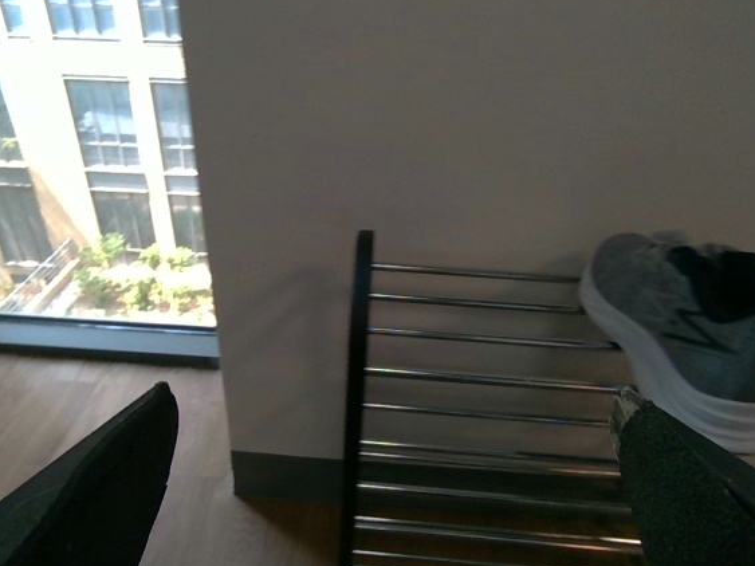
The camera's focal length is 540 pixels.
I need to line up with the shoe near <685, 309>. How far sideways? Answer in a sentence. The arm's lateral step to align the jaws with the shoe near <685, 309> is 9.0 inches right.
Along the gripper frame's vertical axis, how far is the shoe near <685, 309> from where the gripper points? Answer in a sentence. In the gripper frame, the vertical correction needed to align with the shoe near <685, 309> is 4.9 inches down.
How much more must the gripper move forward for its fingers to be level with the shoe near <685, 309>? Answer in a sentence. The remaining forward travel before the fingers are even with the shoe near <685, 309> is 9.1 inches.
